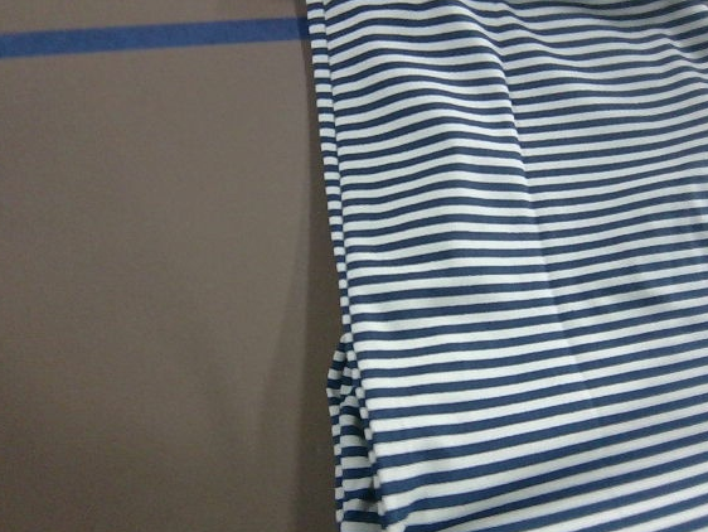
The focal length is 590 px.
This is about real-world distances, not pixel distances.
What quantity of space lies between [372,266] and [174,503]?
0.351 ft

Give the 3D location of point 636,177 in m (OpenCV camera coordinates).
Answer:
(0.127, -0.040, 0.264)

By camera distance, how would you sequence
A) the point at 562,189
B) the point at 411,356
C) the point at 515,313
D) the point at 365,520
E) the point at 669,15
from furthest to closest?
1. the point at 669,15
2. the point at 562,189
3. the point at 515,313
4. the point at 411,356
5. the point at 365,520

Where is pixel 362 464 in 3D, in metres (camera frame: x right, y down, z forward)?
(0.003, 0.067, 0.197)

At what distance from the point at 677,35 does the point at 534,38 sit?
76 millimetres

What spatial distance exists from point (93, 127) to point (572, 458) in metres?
0.221

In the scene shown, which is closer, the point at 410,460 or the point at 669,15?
the point at 410,460

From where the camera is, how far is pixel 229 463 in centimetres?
20.2

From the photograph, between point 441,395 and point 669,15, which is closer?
point 441,395

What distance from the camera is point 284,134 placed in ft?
0.779

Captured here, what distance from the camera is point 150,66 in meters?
0.238

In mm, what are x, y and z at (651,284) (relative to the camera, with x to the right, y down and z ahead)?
(126, 8, 249)

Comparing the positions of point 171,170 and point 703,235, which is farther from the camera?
point 703,235

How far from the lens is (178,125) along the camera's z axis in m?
0.233

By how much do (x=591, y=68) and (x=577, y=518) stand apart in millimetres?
197

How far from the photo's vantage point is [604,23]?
0.932 ft

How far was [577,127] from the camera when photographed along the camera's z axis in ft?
0.876

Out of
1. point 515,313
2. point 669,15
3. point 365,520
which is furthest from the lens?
point 669,15

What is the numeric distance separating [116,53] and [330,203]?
0.107 meters

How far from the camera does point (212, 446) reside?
20.2 cm

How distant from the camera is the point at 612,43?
282mm

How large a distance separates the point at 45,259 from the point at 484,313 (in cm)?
16.5

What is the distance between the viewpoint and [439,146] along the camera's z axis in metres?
0.239
